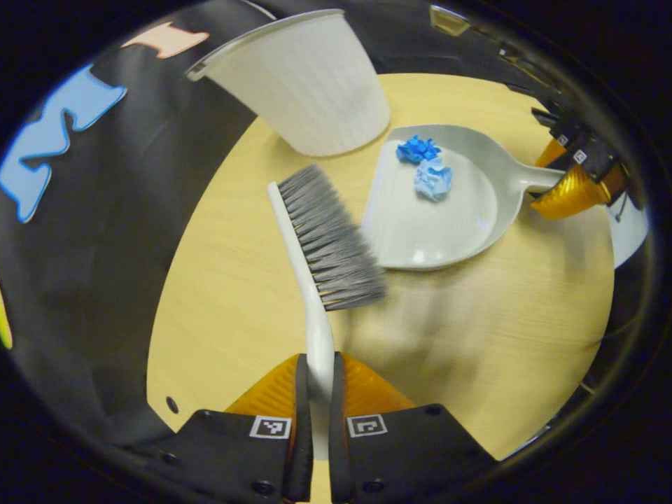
Input: Tell which is farther away: the point at x=372, y=271 or the point at x=314, y=373.
Output: The point at x=372, y=271.
Input: If you measured from the camera, would the point at x=387, y=406 or the point at x=301, y=223 be closer?
Output: The point at x=387, y=406.
Input: depth from camera for the small broom @ x=327, y=241
Give it in inches.
Output: 6.1 inches.
Input: Estimate the camera's range to the point at x=360, y=371. Give it in inches.
Output: 4.2 inches.
Input: How far would I have to move to get from the small broom @ x=327, y=241 to the point at x=372, y=271 in a straight line in inches?
Output: 1.5 inches.
